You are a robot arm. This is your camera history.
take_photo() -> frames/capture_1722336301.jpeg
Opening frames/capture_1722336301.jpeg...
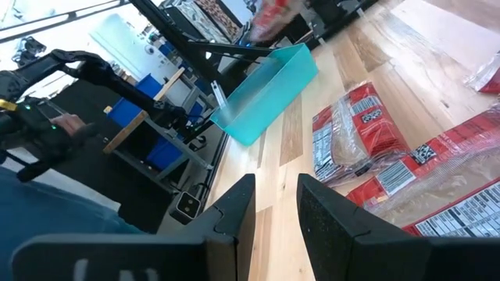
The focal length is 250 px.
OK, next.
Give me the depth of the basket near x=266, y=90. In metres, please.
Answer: approximately 0.5 meters
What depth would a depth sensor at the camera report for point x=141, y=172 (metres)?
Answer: approximately 2.9 meters
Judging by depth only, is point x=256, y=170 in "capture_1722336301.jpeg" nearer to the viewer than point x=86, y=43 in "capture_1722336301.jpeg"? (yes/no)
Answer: yes
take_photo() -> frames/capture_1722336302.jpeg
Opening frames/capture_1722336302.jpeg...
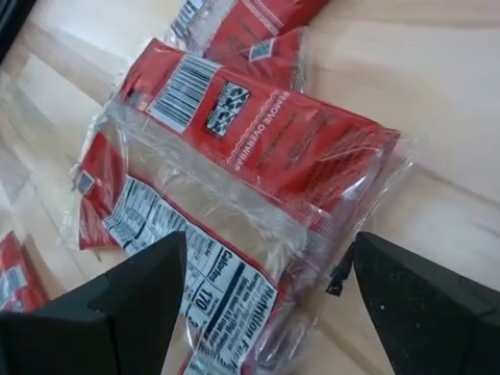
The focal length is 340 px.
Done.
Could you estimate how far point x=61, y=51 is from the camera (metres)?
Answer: approximately 0.4 meters
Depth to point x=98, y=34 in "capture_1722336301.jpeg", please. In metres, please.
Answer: approximately 3.4 meters
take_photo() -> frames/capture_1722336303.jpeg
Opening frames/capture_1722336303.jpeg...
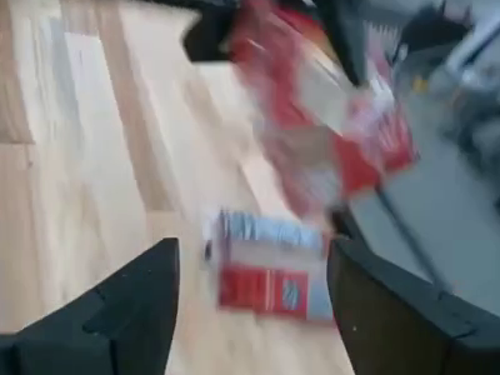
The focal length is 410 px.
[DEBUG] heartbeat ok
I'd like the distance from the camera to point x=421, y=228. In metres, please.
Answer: approximately 2.1 meters
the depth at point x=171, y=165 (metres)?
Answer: approximately 0.4 meters
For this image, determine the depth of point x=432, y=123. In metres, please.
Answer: approximately 2.9 meters
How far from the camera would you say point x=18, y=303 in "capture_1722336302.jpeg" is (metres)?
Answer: approximately 0.2 meters
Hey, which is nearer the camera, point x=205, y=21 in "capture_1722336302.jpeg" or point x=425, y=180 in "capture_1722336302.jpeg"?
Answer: point x=425, y=180 in "capture_1722336302.jpeg"
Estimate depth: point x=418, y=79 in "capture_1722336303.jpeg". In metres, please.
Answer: approximately 3.2 meters
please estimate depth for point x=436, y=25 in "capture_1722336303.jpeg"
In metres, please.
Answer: approximately 3.0 meters
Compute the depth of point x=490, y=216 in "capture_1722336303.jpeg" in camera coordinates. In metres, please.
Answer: approximately 2.4 meters
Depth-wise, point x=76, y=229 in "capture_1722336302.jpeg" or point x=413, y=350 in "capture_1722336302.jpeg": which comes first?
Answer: point x=413, y=350 in "capture_1722336302.jpeg"
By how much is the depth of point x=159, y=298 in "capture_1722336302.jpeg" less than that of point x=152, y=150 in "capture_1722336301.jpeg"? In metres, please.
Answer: 2.9 meters
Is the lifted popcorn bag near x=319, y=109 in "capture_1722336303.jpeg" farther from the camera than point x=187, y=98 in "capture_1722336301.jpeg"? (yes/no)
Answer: no
